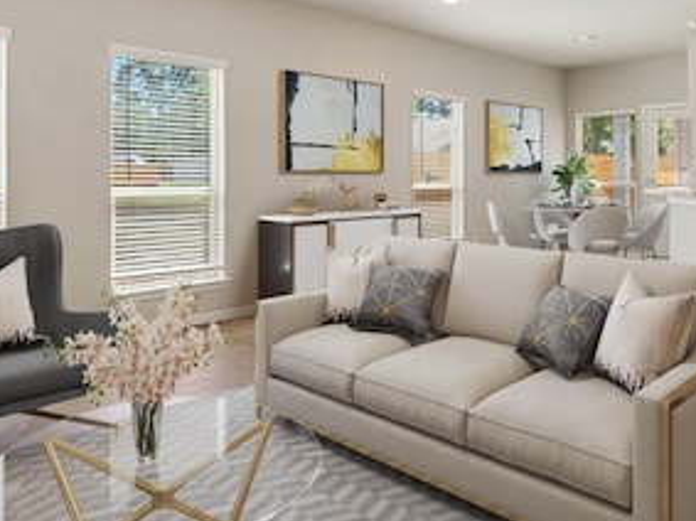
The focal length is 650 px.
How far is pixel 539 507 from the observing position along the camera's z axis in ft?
7.00

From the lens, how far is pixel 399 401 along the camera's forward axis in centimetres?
256

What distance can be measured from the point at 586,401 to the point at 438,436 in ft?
1.82

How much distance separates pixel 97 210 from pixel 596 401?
3.75 m

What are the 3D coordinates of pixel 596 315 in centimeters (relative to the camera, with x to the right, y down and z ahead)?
(96, 20, 246)

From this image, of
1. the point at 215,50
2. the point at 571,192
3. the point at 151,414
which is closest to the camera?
the point at 151,414

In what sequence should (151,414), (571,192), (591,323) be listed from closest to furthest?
(151,414), (591,323), (571,192)

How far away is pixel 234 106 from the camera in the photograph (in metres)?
5.42

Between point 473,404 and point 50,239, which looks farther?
point 50,239

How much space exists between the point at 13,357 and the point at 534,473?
2.21m

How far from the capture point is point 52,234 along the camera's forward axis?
352 centimetres

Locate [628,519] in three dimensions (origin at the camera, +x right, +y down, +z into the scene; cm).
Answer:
(81, 73, 191)

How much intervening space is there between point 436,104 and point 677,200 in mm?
4086

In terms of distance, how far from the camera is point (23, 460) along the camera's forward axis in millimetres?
2137

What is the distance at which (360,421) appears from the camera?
2741mm

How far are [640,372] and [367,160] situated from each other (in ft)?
14.9

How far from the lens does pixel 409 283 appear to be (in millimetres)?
3113

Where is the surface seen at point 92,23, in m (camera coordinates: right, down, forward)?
(-1.76, -1.67, 4.57)

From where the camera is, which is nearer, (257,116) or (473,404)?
(473,404)

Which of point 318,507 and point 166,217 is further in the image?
point 166,217

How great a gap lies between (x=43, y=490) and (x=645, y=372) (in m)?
1.87

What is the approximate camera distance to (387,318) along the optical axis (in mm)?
3084

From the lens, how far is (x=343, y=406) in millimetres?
2836
